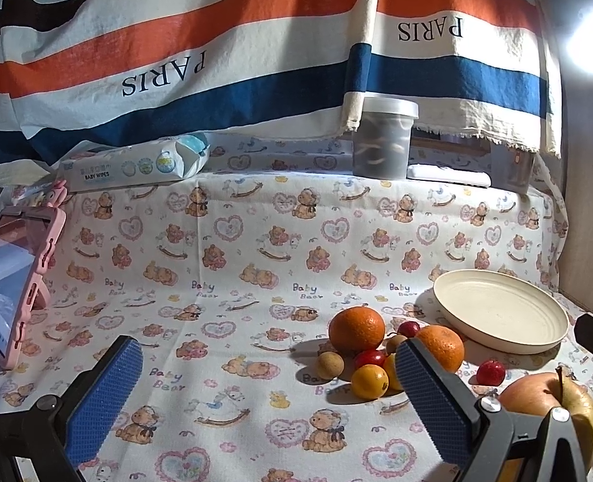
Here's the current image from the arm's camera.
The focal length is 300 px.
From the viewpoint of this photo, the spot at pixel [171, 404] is 7.4 inches away.
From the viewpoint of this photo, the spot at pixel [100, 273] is 14.1 inches away.
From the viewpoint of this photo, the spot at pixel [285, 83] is 14.1 inches away.
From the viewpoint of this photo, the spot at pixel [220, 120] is 14.4 inches away.
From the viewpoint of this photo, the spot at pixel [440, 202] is 14.9 inches away.
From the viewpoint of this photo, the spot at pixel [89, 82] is 11.4 inches away.
